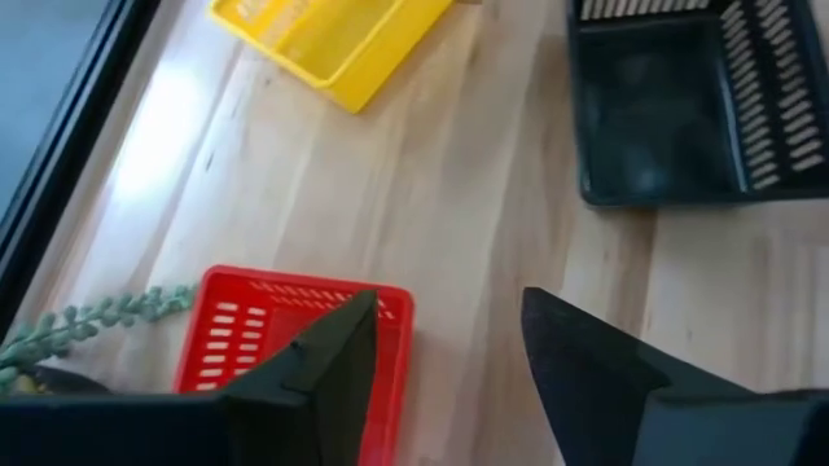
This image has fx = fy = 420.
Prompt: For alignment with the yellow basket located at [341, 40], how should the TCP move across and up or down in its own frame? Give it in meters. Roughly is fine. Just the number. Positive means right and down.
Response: [-0.07, -0.09]

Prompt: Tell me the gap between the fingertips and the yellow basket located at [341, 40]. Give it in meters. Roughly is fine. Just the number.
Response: 0.27

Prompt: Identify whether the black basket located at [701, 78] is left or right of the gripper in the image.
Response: right

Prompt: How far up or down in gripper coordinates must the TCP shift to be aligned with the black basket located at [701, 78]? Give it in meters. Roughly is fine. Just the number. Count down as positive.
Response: -0.06

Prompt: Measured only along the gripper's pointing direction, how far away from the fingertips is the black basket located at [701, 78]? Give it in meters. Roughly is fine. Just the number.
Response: 0.18

